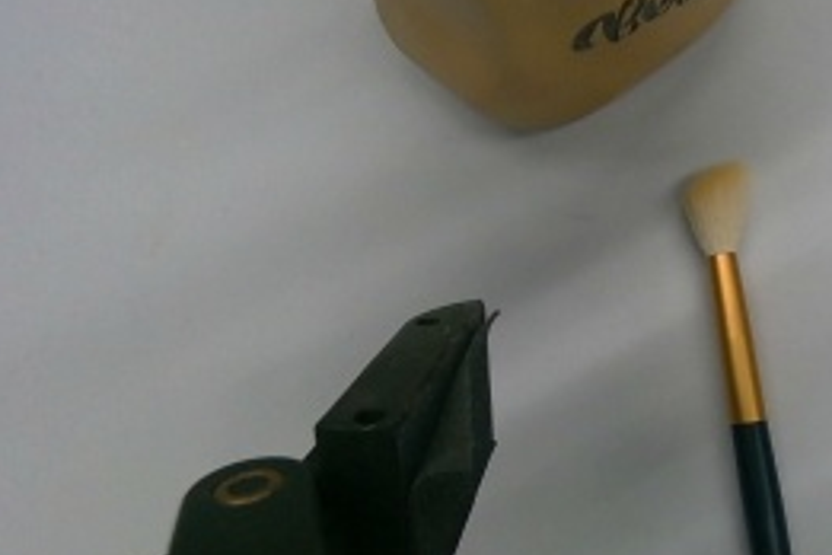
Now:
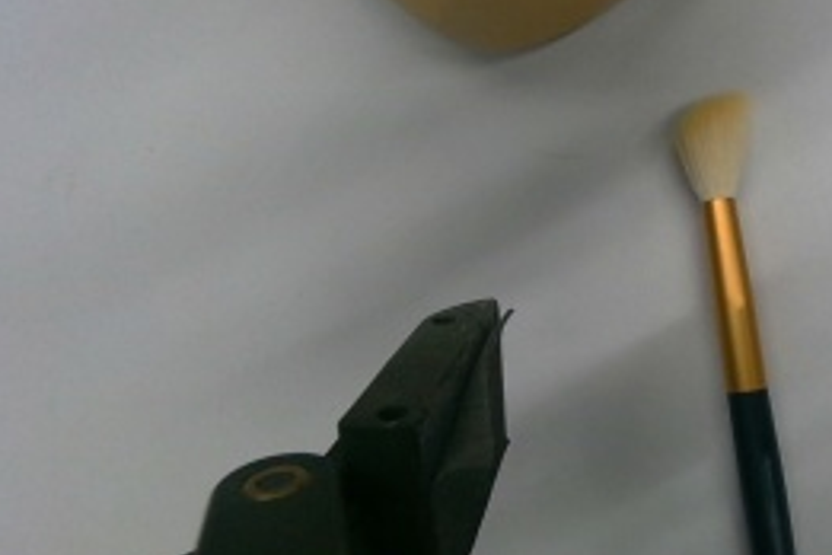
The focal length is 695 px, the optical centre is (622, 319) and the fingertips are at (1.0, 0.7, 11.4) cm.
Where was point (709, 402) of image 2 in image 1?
[713, 433]
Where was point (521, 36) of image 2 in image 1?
[549, 115]
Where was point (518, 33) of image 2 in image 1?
[547, 112]
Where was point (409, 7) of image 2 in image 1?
[455, 90]
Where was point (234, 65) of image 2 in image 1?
[300, 140]
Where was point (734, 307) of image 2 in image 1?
[737, 350]
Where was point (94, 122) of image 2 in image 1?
[178, 189]
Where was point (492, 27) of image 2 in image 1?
[526, 108]
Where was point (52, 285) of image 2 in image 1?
[131, 329]
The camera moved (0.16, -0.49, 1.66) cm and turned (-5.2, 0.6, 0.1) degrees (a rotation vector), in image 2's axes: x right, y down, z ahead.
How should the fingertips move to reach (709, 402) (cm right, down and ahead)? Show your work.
In image 1: (713, 433)
Lens distortion: small
Corrected for the turn = (713, 433) rotated by (5.2, -0.6, -0.1) degrees = (705, 369)
Parallax in y = 369 - 402 = -33 px
Pixels from centre = 369 - 319 = 50 px
Depth = (focal length × move down - pixels from centre × move ahead) / parallax = (695 × (-0.49) - 50 × 1.66) / (-33) = (-340.55 - 83) / (-33) = -423.55 / (-33) = 12.8 cm
Right of the camera = (x - centre x) × depth / focal length = (709 - 622) × 12.8 / 695 = 1.6 cm
Down from the camera = (y - centre y) × depth / focal length = (402 - 319) × 12.8 / 695 = 1.5 cm
From the fingertips = (right, down, depth) - fingertips = (1.6, 1.5, 12.8) - (1.0, 0.7, 11.4) = (0.6, 0.8, 1.4) cm
Between the fingers? maybe
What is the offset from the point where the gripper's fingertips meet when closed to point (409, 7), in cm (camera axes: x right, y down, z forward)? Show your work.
In image 1: (455, 90)
Lens distortion: small
Corrected for the turn = (455, 90) rotated by (5.2, -0.6, -0.1) degrees = (441, 17)
Parallax in x = 441 - 409 = 32 px
Pixels from centre = 441 - 622 = -181 px
Depth = (focal length × move right - pixels from centre × move ahead) / parallax = (695 × 0.16 - (-181) × 1.66) / 32 = (111.2 - (-300.46)) / 32 = 411.66 / 32 = 12.9 cm
Right of the camera = (x - centre x) × depth / focal length = (409 - 622) × 12.9 / 695 = -4.0 cm
Down from the camera = (y - centre y) × depth / focal length = (7 - 319) × 12.9 / 695 = -5.8 cm
From the fingertips = (right, down, depth) - fingertips = (-4.0, -5.8, 12.9) - (1.0, 0.7, 11.4) = (-5.0, -6.5, 1.5) cm
Between the fingers? no
